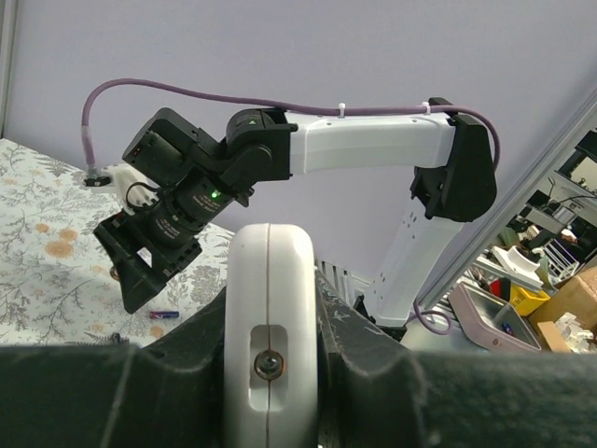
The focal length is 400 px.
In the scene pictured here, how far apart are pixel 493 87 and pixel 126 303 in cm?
73.3

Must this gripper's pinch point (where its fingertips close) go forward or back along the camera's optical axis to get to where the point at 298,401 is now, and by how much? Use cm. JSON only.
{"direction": "back", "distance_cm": 7.9}

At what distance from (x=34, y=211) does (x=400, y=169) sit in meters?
0.69

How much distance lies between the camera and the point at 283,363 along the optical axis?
0.07 m

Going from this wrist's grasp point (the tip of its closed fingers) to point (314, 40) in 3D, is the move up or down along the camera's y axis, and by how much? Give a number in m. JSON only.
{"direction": "up", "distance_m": 0.349}

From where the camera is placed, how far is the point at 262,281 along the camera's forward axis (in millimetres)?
75

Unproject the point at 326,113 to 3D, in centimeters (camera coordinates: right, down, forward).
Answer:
(2.9, -12.0, 43.8)

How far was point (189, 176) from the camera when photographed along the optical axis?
0.41 meters

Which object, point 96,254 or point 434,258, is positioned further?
point 96,254

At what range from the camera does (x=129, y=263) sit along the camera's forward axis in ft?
1.47

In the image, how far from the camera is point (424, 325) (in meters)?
0.85

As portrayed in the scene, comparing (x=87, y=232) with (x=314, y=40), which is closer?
(x=87, y=232)

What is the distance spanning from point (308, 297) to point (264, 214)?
32.50 inches

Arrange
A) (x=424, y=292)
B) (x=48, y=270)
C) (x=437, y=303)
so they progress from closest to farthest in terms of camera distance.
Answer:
(x=48, y=270)
(x=424, y=292)
(x=437, y=303)

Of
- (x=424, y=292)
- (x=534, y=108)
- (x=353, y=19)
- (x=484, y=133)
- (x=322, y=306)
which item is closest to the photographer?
(x=322, y=306)

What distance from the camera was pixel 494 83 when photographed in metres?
0.76

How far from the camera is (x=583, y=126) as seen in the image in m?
0.77

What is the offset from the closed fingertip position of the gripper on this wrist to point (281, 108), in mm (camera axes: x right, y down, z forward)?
(-13, -148, 298)

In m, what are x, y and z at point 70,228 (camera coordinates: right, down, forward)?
(-0.387, 0.007, 0.666)

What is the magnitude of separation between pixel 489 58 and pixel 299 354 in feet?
2.67

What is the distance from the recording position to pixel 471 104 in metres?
0.78

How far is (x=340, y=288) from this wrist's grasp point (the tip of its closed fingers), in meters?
0.77

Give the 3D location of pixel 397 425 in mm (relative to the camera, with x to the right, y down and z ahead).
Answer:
(11, 23, 45)

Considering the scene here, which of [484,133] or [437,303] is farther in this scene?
[437,303]

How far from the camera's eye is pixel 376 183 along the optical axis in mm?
867

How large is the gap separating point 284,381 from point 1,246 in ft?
2.16

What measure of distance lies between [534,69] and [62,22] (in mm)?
857
